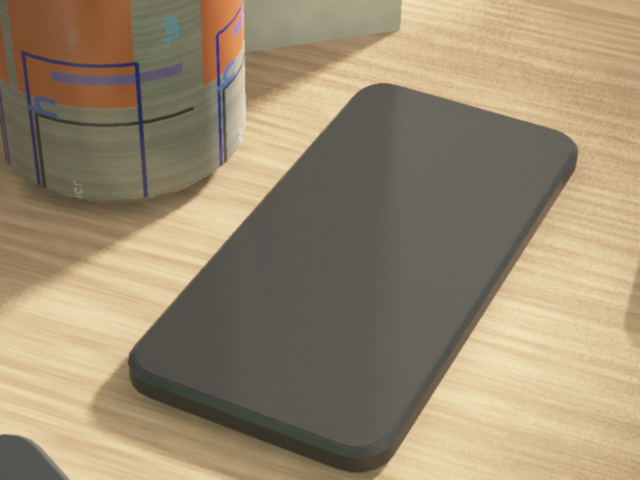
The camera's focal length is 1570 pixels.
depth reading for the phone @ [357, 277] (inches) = 16
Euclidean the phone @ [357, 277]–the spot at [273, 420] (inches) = 2
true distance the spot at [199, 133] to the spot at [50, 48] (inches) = 2
